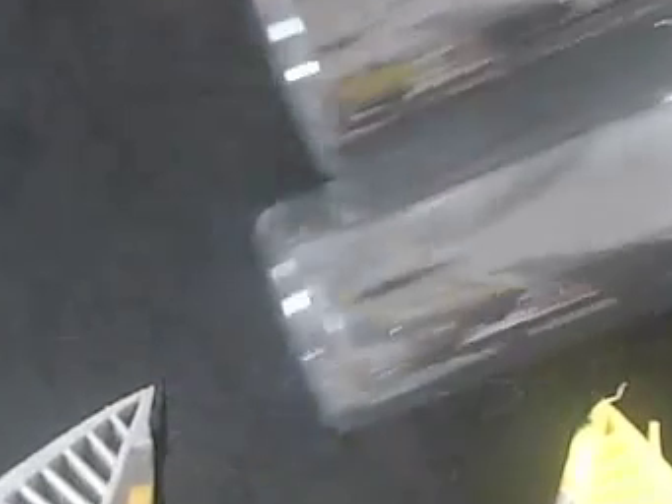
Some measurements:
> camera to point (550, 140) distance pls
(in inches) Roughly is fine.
7
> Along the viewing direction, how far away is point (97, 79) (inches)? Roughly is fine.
7
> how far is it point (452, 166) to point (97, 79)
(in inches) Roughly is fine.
3
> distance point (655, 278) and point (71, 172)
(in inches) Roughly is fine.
5
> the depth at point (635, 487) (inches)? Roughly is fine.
4
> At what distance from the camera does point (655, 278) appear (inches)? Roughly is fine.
7
